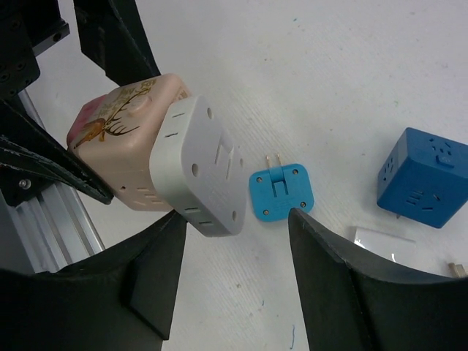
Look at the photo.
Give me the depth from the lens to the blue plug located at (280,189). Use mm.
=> 306mm
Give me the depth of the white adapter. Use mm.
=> 122mm
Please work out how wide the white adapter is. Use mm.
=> 65mm
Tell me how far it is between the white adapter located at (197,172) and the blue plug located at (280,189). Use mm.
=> 194mm
